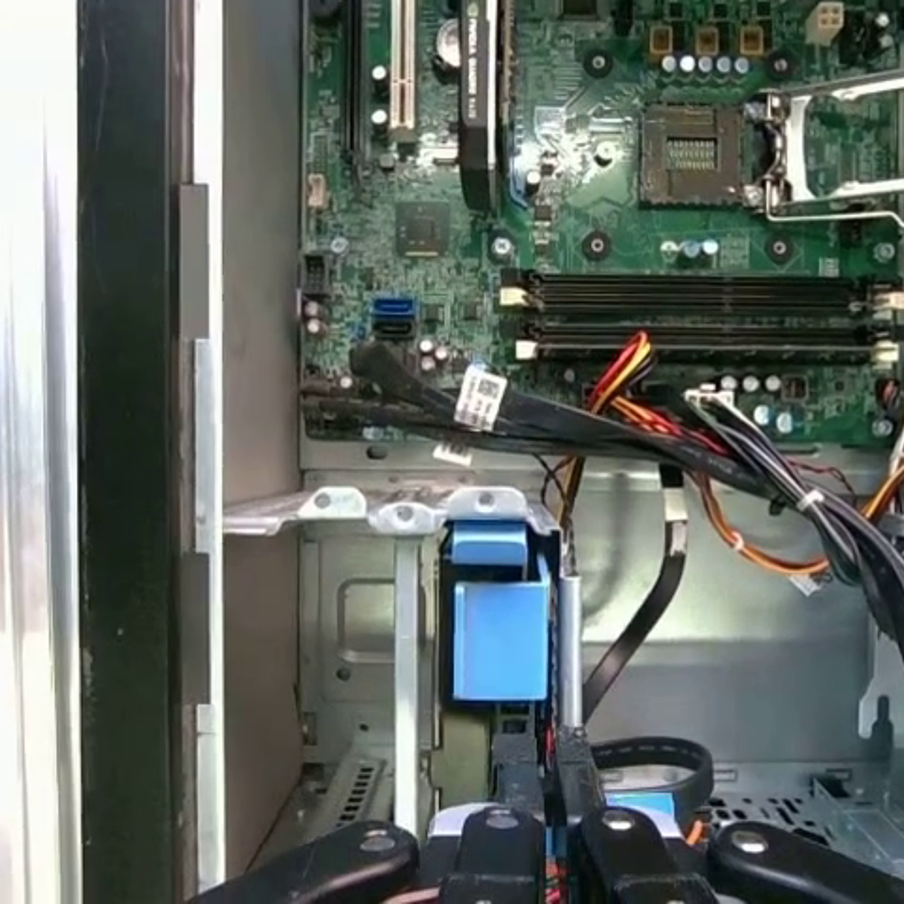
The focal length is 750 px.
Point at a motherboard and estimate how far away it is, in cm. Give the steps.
Position in the image: (539, 174)
Endpoints: (304, 219), (895, 223)
Size in the image = √((895 − 304)² + (223 − 219)²) = 591 px
True size ≈ 24.1 cm
Depth = focal length × true size ÷ size in the image = 750 × 24.1 ÷ 591 = 30.6 cm
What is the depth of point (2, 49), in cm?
31.6
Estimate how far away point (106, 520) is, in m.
0.148
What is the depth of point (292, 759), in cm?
29.6
